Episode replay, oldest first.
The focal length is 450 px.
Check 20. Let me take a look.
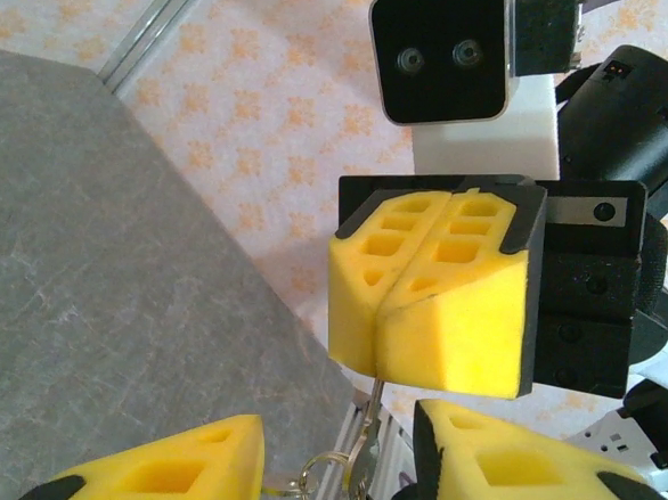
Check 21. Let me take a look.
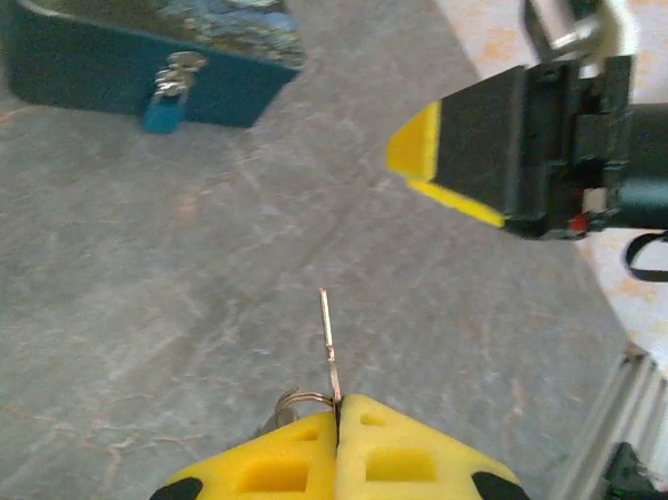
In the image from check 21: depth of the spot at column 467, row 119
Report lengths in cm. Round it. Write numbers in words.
Nineteen centimetres.
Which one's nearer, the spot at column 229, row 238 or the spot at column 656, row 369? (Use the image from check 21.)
The spot at column 229, row 238.
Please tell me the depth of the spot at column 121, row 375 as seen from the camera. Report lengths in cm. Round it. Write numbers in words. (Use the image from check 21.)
Twenty-four centimetres.
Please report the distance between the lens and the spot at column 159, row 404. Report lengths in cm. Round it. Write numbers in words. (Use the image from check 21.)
Twenty-five centimetres.
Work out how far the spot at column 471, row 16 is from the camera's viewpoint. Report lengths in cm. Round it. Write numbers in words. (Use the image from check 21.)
Seventy-four centimetres.
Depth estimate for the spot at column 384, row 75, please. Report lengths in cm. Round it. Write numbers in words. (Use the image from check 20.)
Fifteen centimetres.
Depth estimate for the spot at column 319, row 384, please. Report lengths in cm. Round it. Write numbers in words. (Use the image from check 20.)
Sixty-nine centimetres.
